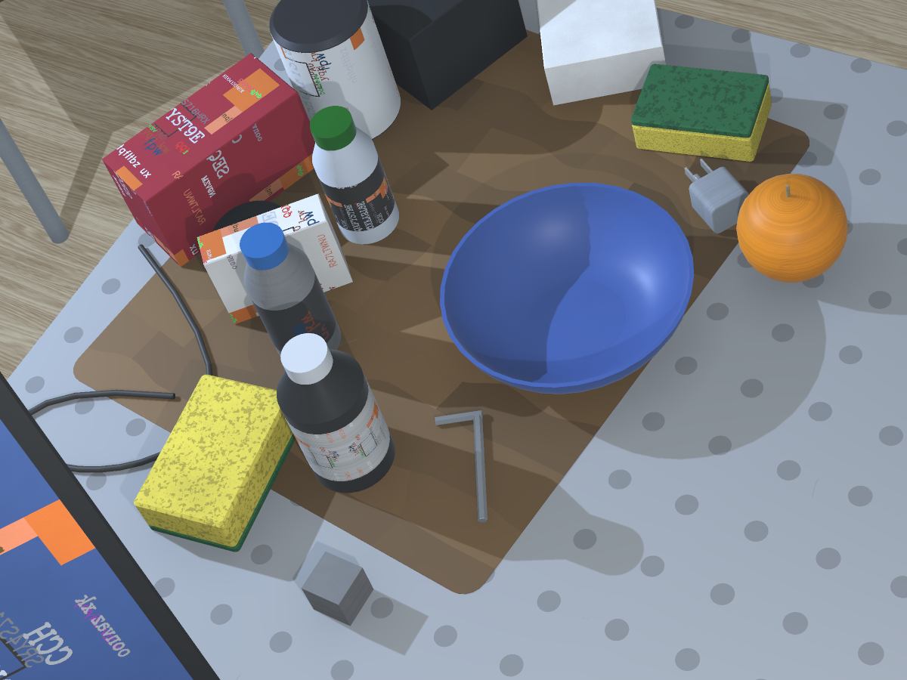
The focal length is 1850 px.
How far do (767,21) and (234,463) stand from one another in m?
1.699

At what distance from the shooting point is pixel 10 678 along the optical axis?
0.829 meters

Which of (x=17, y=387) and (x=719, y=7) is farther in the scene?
(x=719, y=7)

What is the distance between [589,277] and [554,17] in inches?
8.86

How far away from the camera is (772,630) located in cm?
110.1

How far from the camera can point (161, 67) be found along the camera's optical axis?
2930mm

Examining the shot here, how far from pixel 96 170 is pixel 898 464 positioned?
6.221ft

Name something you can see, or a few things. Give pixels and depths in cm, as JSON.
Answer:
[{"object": "bottle", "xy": [333, 415], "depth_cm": 115.6}]

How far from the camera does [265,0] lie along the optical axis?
2.970m

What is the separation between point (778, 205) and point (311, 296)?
0.315 m

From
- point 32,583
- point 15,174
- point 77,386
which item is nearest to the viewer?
point 32,583

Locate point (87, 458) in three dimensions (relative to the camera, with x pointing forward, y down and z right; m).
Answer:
(1.288, 0.082, -0.254)

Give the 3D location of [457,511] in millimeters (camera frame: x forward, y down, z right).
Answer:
(1197, 111, 3)

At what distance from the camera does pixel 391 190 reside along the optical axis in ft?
4.399

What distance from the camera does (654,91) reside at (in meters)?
1.332

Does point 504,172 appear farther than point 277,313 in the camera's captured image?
Yes

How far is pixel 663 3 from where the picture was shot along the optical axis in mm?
2774

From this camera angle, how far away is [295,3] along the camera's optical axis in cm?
135.2
